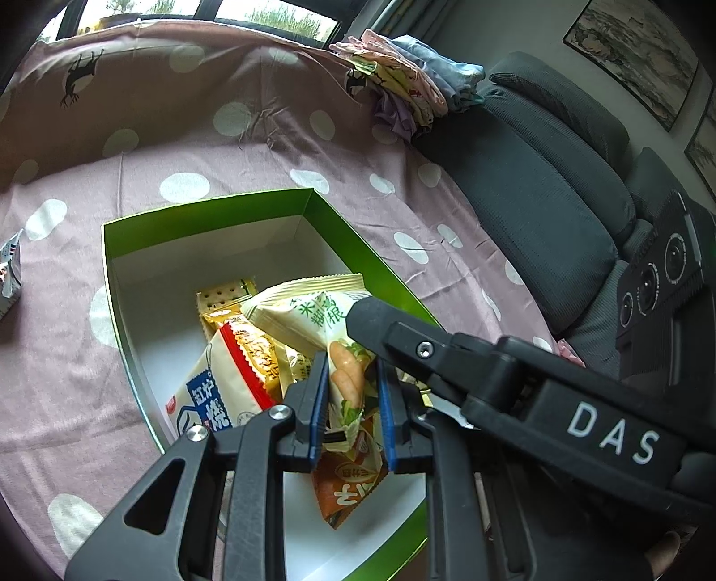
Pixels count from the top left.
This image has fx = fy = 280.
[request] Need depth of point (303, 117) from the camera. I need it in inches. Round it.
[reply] That's 17 in.
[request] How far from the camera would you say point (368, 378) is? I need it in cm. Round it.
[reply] 11 cm or so.
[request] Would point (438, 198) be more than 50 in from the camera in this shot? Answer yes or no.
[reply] no
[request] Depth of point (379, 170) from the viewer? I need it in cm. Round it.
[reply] 56 cm from the camera.
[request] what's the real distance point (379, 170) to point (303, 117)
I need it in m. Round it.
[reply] Just about 0.20 m.
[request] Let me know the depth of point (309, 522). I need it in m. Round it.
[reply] Somewhere near 0.13 m.
